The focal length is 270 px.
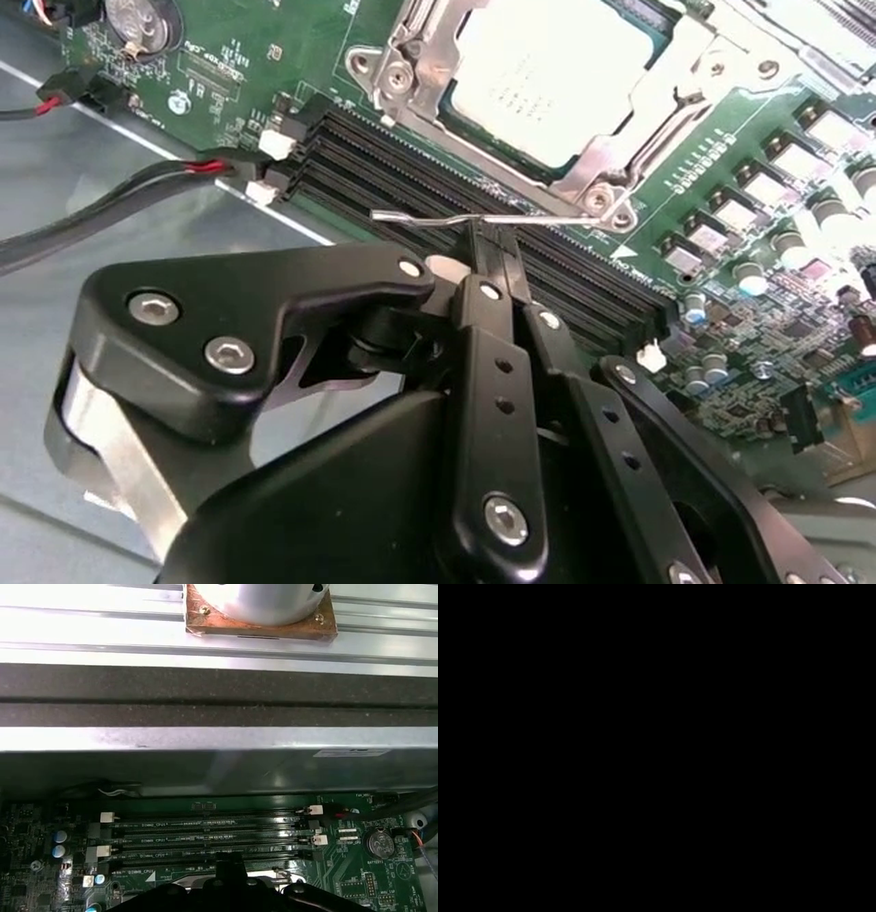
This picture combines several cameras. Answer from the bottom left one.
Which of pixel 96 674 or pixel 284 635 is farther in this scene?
pixel 284 635

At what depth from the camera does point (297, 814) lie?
20.1 cm

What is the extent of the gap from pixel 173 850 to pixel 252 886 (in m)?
0.097

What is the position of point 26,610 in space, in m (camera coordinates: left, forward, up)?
(0.181, 0.251, 0.133)

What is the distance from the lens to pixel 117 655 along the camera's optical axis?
25.2 centimetres

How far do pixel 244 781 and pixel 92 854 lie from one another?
107mm

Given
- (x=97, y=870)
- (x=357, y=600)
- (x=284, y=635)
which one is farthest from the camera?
(x=357, y=600)

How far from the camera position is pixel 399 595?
1.036 ft

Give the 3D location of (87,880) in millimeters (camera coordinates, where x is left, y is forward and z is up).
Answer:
(85, 173, -84)

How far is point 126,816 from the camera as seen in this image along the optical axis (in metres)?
0.189

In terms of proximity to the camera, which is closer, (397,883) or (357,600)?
(397,883)

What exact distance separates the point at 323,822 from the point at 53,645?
274 mm

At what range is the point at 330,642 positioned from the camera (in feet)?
0.928

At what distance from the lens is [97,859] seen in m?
0.169

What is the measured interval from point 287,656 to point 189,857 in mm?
210

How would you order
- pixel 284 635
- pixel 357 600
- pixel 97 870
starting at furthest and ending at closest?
pixel 357 600, pixel 284 635, pixel 97 870

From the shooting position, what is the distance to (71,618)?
0.254m

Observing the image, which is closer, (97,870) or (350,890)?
(97,870)

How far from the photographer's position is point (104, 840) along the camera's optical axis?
18.0cm

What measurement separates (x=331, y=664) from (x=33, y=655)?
286 mm

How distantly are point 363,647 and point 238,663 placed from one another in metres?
0.140

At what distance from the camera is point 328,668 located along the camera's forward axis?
276mm

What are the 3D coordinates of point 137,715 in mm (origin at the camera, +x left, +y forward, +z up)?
(17, 56, 7)
